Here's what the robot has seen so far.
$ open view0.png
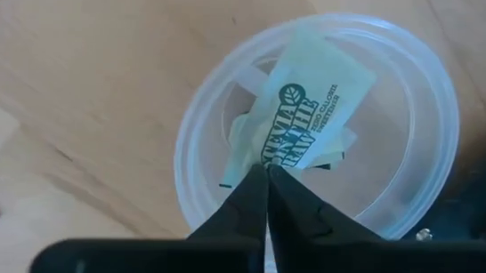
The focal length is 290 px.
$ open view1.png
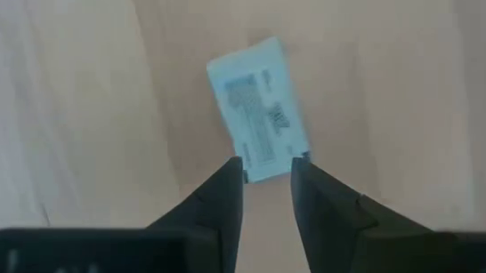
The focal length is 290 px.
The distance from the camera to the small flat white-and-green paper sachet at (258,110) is 13.0 centimeters.
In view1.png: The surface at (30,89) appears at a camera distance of 12.6 centimeters.
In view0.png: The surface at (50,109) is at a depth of 13.5 centimeters.
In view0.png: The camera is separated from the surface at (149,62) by 13.4 centimeters.
